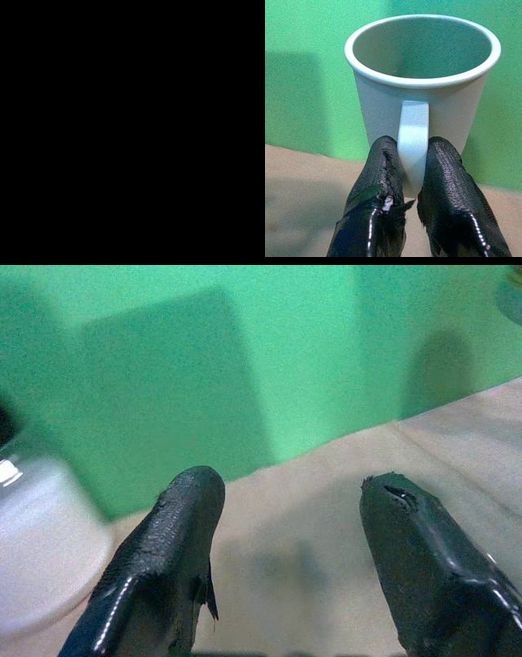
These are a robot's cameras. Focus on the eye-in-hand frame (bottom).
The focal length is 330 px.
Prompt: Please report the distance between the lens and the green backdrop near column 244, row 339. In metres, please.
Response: 0.288 metres, roughly.

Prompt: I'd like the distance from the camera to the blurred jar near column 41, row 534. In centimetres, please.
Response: Maybe 24.3 centimetres.

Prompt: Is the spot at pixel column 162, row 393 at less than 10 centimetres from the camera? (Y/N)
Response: N.

